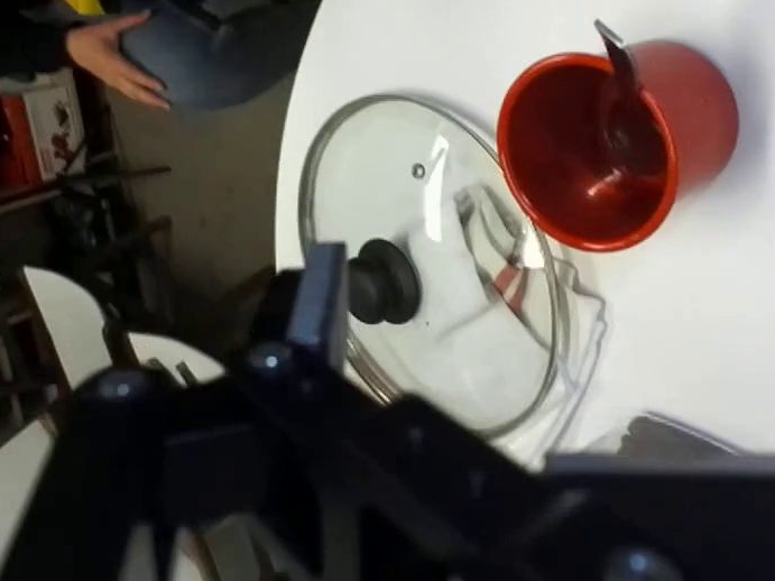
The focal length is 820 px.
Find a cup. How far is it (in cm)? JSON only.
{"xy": [600, 162], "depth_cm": 42.7}
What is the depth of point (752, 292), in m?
0.419
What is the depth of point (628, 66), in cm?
32.9
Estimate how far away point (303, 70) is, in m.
0.618
